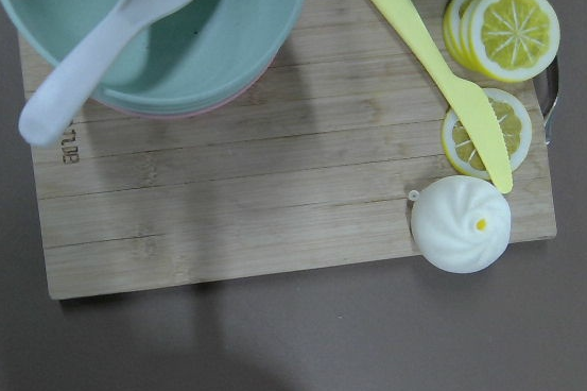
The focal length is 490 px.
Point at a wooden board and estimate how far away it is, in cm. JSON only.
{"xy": [294, 177], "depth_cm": 31.8}
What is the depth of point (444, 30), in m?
0.32
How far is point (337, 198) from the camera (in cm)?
32.0
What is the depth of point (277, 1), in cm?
23.8
